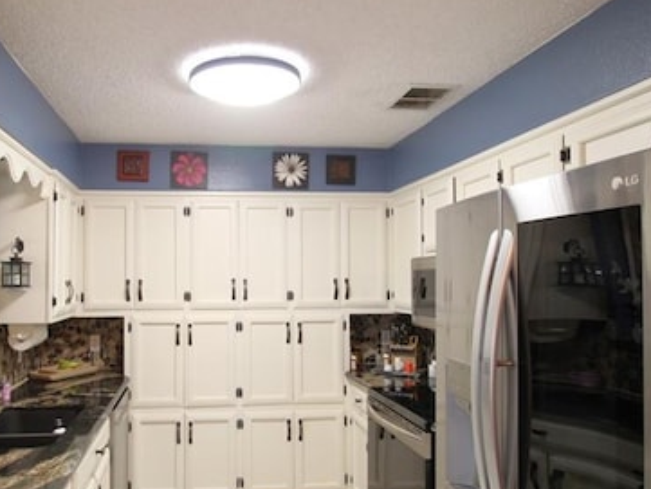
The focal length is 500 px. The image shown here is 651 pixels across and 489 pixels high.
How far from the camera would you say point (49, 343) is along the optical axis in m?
3.28

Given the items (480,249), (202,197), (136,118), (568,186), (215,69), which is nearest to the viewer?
(568,186)

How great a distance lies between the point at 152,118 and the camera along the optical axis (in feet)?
9.86

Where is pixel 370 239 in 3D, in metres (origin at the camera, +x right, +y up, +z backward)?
(0.30, 0.03, -3.84)

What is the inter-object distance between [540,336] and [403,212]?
7.34ft

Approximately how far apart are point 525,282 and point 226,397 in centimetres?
251

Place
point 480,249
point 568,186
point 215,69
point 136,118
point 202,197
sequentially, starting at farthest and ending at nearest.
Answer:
point 202,197 → point 136,118 → point 215,69 → point 480,249 → point 568,186

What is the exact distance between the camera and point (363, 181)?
400 centimetres

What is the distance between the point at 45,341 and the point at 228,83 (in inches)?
92.8

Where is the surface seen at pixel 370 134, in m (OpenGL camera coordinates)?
(0.27, 0.75, -3.65)

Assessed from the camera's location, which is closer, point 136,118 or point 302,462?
point 136,118

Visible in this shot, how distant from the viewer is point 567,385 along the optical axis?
1374mm

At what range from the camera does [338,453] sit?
3.63 m

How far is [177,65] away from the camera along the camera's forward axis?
229cm

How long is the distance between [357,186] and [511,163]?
1.65 m

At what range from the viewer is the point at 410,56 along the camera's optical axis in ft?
7.86

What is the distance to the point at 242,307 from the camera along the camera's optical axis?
3.53m

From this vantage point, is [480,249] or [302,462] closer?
[480,249]

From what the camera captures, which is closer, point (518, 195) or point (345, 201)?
point (518, 195)

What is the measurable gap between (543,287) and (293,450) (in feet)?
8.63

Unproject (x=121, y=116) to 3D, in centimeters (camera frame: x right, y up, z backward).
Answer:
(-126, 79, -293)

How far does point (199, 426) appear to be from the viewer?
336 centimetres

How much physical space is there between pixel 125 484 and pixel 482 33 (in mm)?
3163
